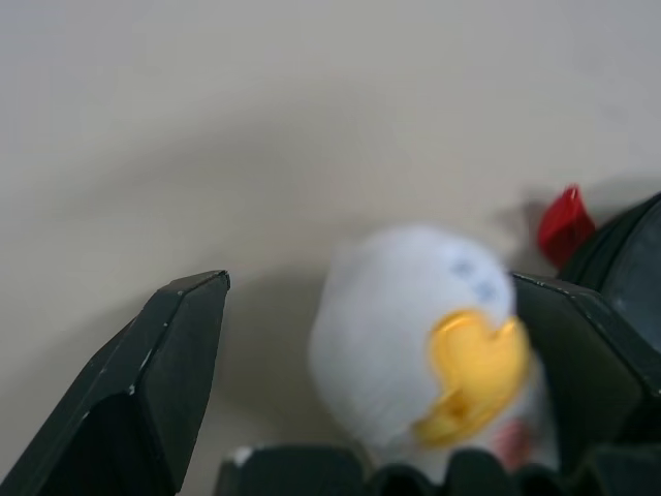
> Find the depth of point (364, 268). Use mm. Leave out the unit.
84
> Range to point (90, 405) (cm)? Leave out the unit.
5.7
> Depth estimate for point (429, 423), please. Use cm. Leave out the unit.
7.0
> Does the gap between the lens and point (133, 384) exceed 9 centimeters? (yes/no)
no
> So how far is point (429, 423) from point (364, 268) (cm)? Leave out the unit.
3.1
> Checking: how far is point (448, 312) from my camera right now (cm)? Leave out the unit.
7.7
